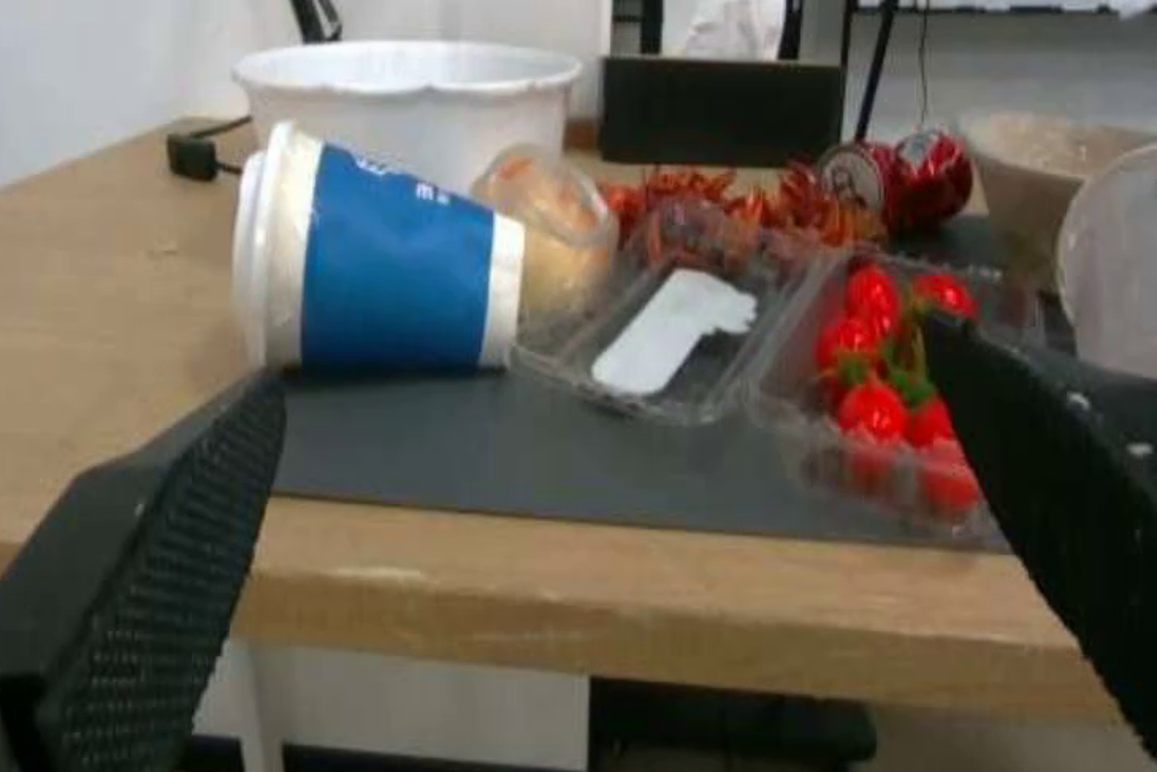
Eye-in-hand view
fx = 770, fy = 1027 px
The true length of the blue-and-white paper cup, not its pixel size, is 0.12 metres.
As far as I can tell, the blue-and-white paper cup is 0.32 metres from the camera.
